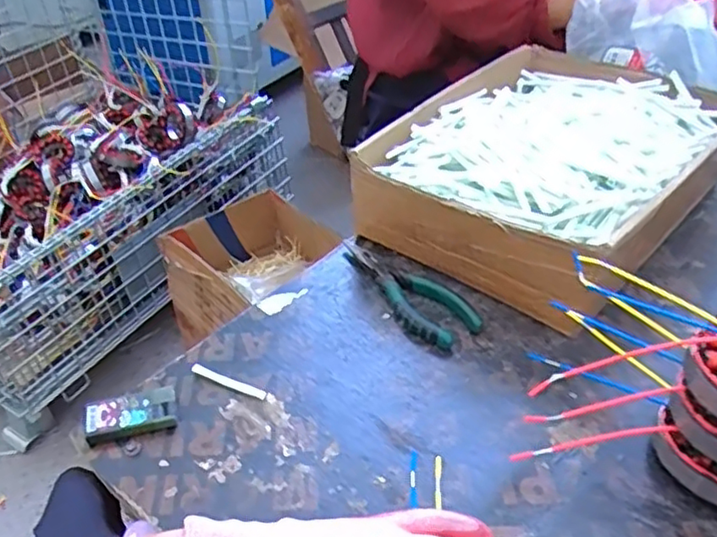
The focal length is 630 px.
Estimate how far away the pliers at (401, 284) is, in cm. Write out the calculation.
Edges: (345, 254), (483, 329)
Real size across the line of sight ~ 13.9 cm
Apparent size = sqrt((483 - 345)**2 + (329 - 254)**2) = 157 px
Distance from the camera = focal length * real size / apparent size = 630 * 13.9 / 157 = 55.8 cm
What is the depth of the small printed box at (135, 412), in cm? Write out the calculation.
Edges: (83, 426), (175, 405)
Real size across the line of sight ~ 7.1 cm
Apparent size = sqrt((175 - 83)**2 + (426 - 405)**2) = 94 px
Distance from the camera = focal length * real size / apparent size = 630 * 7.1 / 94 = 47.6 cm
